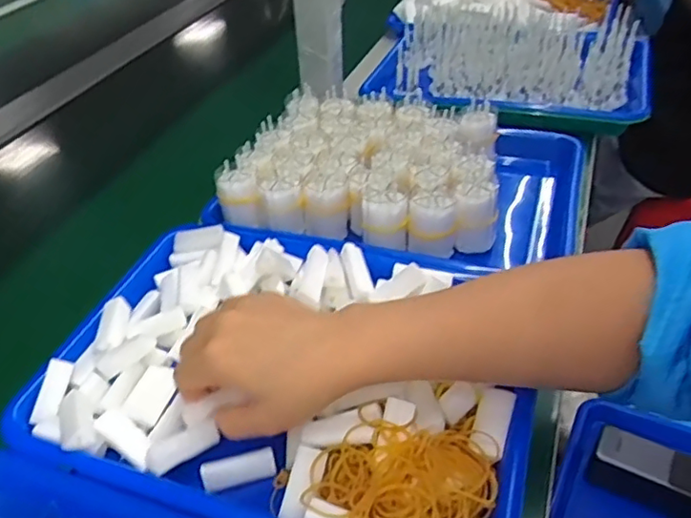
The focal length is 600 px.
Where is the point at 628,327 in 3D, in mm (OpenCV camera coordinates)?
(146, 36, 320)

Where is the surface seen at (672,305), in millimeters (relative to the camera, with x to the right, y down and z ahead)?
(165, 24, 316)

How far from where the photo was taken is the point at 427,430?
35.6cm

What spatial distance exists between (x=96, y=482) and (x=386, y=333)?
0.198 m

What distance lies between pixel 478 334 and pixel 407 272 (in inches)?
5.43

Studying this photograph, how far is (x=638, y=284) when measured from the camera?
0.324m

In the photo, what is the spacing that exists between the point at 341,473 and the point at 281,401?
63 millimetres

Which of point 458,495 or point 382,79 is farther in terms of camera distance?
point 382,79

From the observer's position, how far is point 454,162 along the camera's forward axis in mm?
544

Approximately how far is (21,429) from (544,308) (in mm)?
331

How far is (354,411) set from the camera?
0.374m

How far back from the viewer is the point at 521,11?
36.01 inches

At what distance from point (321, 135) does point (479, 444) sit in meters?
0.348

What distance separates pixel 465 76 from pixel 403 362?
1.902 feet

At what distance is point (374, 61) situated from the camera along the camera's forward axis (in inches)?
39.45

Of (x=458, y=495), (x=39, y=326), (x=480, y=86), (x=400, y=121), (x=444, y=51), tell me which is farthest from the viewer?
(x=39, y=326)

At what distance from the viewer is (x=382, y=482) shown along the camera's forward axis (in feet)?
1.089

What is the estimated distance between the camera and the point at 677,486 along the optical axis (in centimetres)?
63.5

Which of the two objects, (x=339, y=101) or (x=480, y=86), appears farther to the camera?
(x=480, y=86)

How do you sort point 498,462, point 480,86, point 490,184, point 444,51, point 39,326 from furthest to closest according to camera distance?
1. point 39,326
2. point 444,51
3. point 480,86
4. point 490,184
5. point 498,462

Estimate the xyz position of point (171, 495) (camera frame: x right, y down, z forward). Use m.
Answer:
(-0.102, 0.138, 0.336)

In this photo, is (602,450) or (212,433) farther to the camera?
(602,450)

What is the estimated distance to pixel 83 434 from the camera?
36.0 centimetres
